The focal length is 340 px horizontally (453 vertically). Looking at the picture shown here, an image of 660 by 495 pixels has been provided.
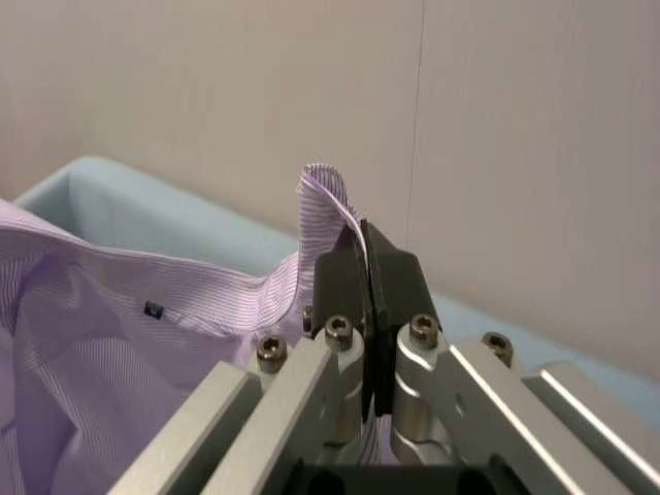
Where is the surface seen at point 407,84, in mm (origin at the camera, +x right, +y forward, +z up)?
(126, 516, 191)

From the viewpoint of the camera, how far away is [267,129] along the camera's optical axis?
2.390 feet

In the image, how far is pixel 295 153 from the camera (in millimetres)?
697

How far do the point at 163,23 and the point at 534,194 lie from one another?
0.87 meters

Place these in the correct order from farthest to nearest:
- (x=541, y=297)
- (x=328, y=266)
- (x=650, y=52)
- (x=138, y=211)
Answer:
(x=138, y=211)
(x=541, y=297)
(x=650, y=52)
(x=328, y=266)

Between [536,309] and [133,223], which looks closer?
[536,309]

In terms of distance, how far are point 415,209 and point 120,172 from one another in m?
1.01

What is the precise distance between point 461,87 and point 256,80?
1.400ft

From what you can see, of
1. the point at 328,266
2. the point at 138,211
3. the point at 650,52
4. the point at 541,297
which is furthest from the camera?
the point at 138,211

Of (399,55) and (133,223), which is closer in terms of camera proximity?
(399,55)

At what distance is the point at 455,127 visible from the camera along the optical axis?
0.49m

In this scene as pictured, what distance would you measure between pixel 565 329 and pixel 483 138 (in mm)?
236

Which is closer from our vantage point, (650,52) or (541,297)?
(650,52)

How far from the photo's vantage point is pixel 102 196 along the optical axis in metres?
1.12

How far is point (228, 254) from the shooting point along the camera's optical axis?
0.77 m

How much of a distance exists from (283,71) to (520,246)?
0.48 metres

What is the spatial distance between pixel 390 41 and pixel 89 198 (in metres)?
1.18

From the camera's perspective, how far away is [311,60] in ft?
2.01

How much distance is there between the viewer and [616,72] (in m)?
0.37

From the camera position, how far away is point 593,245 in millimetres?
425

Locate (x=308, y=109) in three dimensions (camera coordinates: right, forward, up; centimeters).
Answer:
(-3.4, 64.6, 20.1)

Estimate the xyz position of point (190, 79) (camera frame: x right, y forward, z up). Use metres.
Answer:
(-0.346, 0.844, 0.320)

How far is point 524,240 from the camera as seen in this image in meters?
0.47
